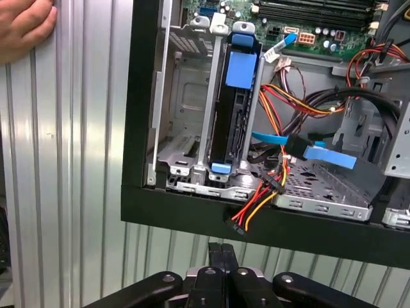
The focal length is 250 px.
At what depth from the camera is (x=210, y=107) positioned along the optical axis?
0.213 m

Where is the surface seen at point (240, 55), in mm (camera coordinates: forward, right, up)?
(198, 28, 79)

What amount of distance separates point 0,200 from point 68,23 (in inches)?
17.11

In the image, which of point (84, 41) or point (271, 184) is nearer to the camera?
point (271, 184)

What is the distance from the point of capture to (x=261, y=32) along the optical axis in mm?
318

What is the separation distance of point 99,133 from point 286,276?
0.360 meters

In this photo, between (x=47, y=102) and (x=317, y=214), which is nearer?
(x=317, y=214)

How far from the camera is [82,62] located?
368 millimetres

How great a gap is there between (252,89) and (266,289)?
0.527ft

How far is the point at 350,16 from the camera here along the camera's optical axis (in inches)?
11.87

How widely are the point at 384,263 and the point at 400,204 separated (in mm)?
55

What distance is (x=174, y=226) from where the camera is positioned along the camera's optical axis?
224 millimetres

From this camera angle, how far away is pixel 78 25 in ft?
1.163

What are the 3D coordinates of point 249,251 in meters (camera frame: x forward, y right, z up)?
(0.422, 0.074, -0.157)

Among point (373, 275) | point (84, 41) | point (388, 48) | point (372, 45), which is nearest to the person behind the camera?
point (388, 48)

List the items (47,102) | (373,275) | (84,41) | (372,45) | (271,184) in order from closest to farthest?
(271,184), (372,45), (84,41), (47,102), (373,275)

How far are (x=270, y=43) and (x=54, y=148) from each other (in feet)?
1.191

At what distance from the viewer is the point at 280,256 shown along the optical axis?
1.394ft

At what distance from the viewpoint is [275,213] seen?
0.213m

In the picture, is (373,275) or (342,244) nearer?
(342,244)

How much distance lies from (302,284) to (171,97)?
306 millimetres

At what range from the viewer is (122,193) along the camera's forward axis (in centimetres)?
21.9

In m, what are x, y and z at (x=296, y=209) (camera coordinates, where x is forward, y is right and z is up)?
(0.217, 0.079, -0.045)
